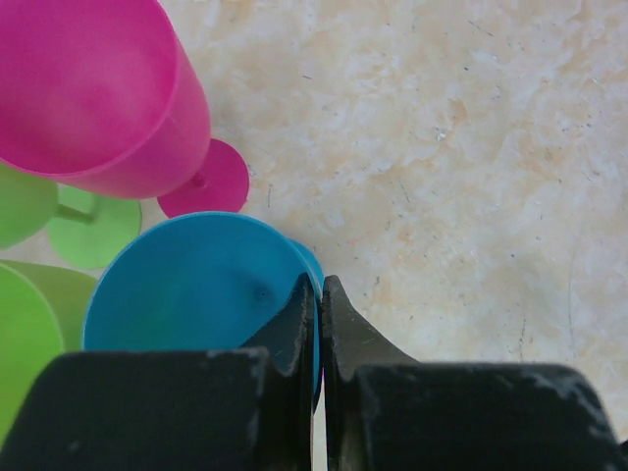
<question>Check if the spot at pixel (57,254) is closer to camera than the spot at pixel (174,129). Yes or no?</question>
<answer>no</answer>
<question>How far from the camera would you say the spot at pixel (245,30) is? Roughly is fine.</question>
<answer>32 centimetres</answer>
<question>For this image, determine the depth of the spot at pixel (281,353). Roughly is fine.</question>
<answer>8 centimetres</answer>
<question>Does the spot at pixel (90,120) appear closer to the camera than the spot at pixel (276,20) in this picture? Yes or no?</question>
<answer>yes</answer>
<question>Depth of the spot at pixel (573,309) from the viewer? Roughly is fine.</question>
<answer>29 centimetres</answer>
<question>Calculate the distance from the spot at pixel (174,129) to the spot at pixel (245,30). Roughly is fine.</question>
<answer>21 centimetres</answer>
